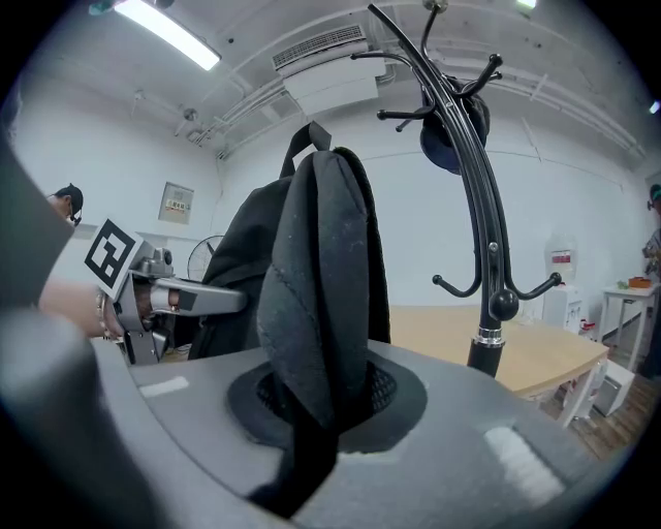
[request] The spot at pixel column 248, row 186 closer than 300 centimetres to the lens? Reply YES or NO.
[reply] YES
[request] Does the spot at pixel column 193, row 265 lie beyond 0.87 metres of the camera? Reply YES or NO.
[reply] YES
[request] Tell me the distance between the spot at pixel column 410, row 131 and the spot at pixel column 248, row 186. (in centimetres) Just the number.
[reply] 207.2
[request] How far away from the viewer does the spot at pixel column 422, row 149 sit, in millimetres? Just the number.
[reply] 244
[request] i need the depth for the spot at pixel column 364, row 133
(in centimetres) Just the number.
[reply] 135.5
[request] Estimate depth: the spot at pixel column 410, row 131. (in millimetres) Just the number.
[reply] 1190
